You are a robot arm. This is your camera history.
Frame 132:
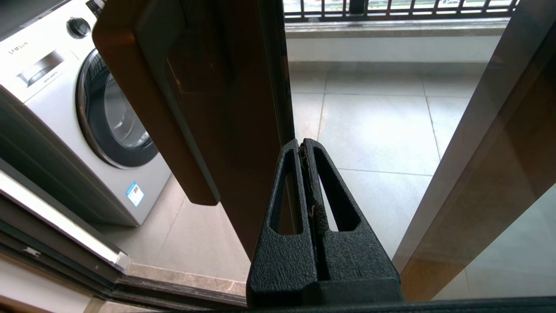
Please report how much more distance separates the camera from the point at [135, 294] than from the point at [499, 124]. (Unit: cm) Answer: 87.2
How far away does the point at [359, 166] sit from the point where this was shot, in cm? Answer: 128.2
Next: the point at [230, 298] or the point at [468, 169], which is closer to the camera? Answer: point at [468, 169]
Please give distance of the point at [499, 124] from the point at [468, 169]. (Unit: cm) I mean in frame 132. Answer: 5.3
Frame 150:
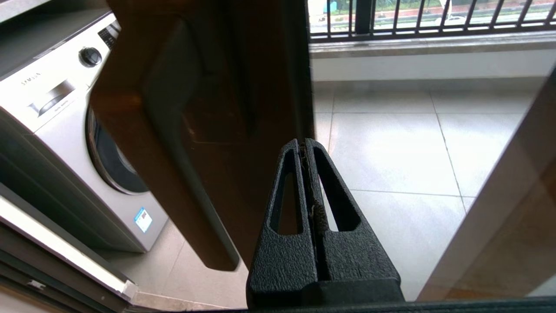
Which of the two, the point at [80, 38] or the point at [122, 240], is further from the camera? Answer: point at [122, 240]
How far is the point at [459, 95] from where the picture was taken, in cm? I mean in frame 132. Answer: 144.4
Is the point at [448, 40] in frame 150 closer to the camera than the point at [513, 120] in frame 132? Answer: no
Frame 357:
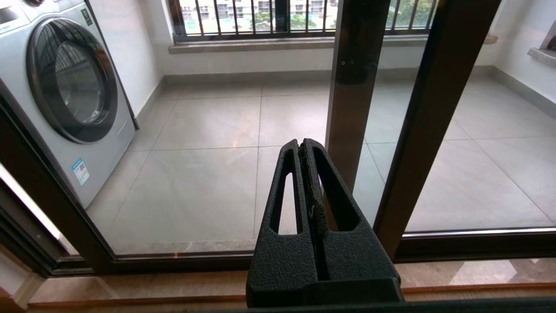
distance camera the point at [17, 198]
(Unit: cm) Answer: 86.5
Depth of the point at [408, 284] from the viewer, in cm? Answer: 92.9
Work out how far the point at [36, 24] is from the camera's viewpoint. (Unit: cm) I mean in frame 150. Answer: 101.0
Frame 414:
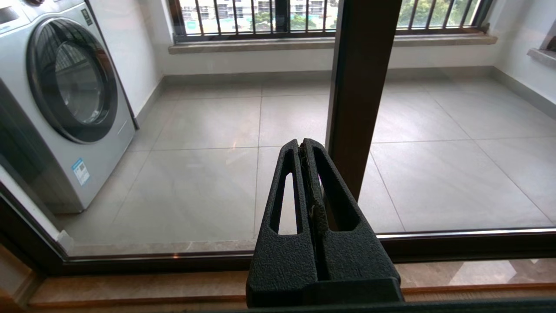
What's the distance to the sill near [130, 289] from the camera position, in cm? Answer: 92.6
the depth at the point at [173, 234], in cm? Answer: 114.0
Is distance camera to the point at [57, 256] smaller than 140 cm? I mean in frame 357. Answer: yes
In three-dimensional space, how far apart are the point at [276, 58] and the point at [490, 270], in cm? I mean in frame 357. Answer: 171.8
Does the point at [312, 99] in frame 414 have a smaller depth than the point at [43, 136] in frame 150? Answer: no
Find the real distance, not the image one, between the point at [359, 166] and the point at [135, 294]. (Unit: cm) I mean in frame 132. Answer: 106.7
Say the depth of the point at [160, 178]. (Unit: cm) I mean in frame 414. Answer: 135.6
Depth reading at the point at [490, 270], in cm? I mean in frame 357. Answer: 94.4
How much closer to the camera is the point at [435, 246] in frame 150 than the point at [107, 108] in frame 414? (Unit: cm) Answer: 24.1
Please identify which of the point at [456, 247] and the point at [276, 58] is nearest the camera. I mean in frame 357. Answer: point at [456, 247]
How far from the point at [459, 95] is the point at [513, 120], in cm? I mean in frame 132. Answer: 150.9
